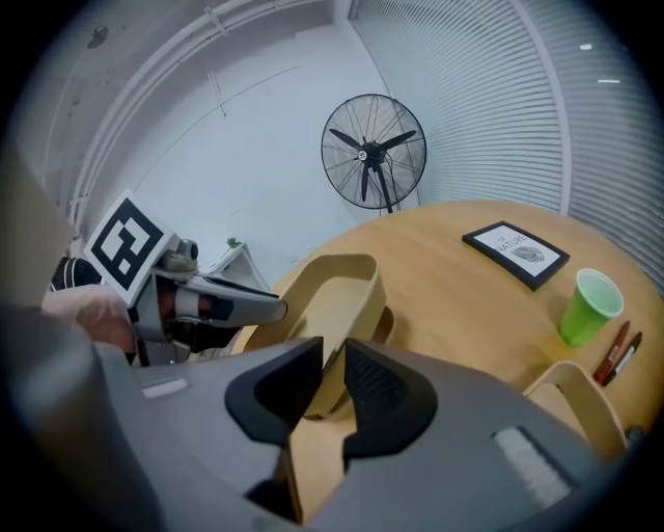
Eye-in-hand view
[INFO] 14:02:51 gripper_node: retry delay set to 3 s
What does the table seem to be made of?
The table seems to be made of light-colored wood or a wood-look laminate.

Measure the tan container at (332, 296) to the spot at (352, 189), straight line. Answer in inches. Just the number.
42.1

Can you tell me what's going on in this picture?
Grippers are reaching toward tan containers on a round table that also holds a framed picture, a green cup and two pens, with a black fan standing behind it.

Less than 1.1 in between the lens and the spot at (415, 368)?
no

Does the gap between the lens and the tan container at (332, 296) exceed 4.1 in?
yes

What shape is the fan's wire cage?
Round, like a circle.

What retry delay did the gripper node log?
The logged retry delay is 3 s.

